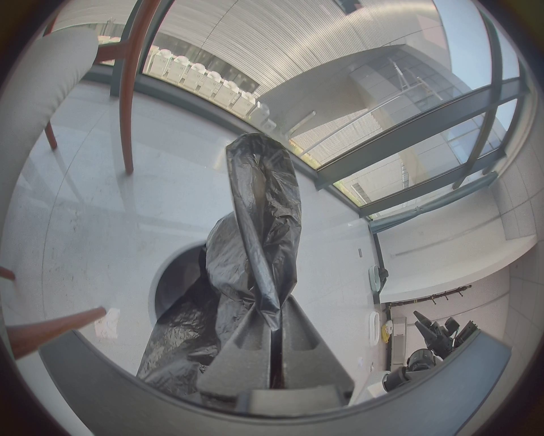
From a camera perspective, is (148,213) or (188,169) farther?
(188,169)

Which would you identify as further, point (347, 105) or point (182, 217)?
point (347, 105)

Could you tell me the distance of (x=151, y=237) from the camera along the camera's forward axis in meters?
0.37

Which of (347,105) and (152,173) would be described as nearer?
(152,173)

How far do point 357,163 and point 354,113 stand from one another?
401 mm

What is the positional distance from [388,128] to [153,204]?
150.9cm

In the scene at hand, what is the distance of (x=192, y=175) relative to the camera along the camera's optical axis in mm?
538

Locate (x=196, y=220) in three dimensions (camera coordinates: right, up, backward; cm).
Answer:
(-27.2, -0.8, -49.8)

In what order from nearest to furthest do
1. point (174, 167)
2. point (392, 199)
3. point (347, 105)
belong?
point (174, 167)
point (347, 105)
point (392, 199)

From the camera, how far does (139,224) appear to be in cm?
35.3

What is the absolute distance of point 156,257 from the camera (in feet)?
1.19

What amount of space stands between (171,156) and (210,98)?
1.277ft

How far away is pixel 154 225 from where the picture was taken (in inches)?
15.16

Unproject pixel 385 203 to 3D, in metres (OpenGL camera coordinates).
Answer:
(1.816, 0.235, -1.990)

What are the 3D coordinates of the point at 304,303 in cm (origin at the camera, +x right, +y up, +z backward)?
(18.2, -48.0, -74.5)

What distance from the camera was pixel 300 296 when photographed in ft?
2.44

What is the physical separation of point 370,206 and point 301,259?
1.98m

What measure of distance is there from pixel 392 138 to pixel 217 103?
1.21 meters

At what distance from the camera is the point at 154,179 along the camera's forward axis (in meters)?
0.42

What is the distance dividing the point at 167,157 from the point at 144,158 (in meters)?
0.09

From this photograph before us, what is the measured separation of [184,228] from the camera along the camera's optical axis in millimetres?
456

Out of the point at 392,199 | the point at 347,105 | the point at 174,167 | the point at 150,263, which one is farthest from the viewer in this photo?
the point at 392,199

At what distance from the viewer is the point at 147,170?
0.41 meters
